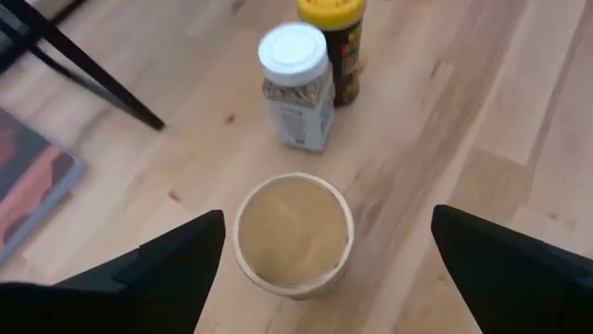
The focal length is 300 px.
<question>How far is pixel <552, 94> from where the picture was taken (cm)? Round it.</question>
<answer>28</answer>
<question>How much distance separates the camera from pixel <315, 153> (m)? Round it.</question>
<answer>0.28</answer>
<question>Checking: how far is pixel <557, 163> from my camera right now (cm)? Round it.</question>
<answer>25</answer>
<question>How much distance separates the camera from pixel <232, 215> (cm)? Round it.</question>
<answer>27</answer>
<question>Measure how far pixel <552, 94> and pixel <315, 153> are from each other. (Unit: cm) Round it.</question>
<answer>23</answer>
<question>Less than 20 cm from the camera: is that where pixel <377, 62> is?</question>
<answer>No.</answer>
